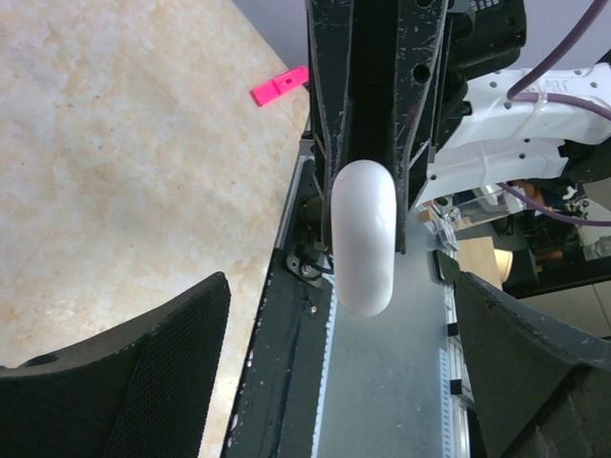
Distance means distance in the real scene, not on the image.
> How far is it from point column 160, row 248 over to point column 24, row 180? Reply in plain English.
That's roughly 12.0 centimetres.
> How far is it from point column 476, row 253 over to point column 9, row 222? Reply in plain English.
That's roughly 267.9 centimetres.
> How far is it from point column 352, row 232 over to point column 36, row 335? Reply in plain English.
That's roughly 27.2 centimetres.
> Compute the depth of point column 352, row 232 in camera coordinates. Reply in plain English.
Roughly 14.4 centimetres from the viewpoint.
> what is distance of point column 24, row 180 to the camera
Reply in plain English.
33.1 centimetres.
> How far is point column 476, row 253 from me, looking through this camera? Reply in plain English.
262.7 centimetres, roughly.
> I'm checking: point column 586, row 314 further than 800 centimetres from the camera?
No
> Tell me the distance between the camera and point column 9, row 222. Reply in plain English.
31.5 centimetres or so.
